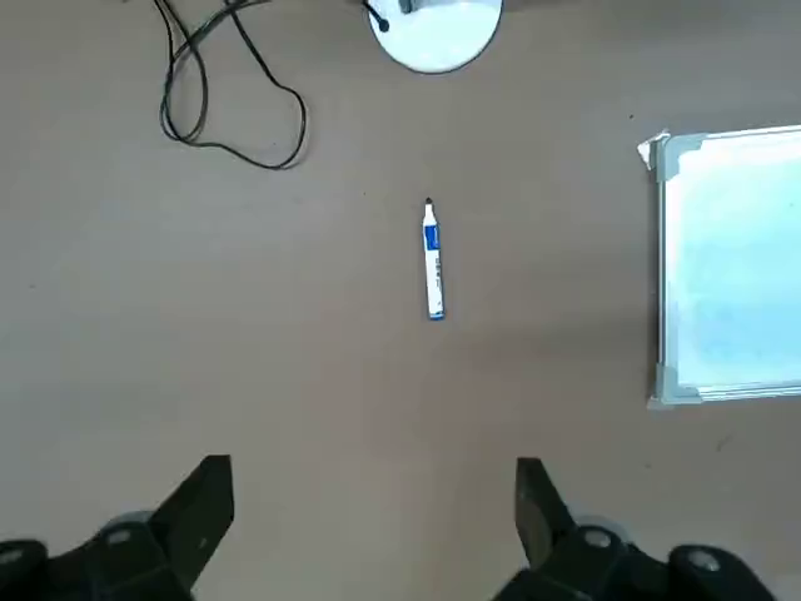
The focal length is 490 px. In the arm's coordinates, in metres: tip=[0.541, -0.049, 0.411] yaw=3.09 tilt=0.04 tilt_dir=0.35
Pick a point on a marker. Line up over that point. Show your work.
Marker: pixel (429, 222)
Going straight down, the gripper lands at: (414, 301)
Gap right in the image ≈ 0.018 m
Gap up in the image ≈ 0.089 m
Image right, in the arm's axes = (cos(yaw), sin(yaw)) = (cos(3.09), sin(3.09)) = (-0.999, 0.052)
Image up, in the arm's axes = (-sin(yaw), cos(yaw)) = (-0.052, -0.999)
Move = gap right × image right + gap up × image up = 0.018 × (-0.999, 0.052) + 0.089 × (-0.052, -0.999) = (-0.023, -0.088) m
Goal = tip + move = (0.541, -0.049) + (-0.023, -0.088) = (0.518, -0.137) m
Length of the move = √((-0.023)² + (-0.088)²) = 0.091 m
Lined up already (within 0.02 m)? 0.091 ≥ 0.02, so no
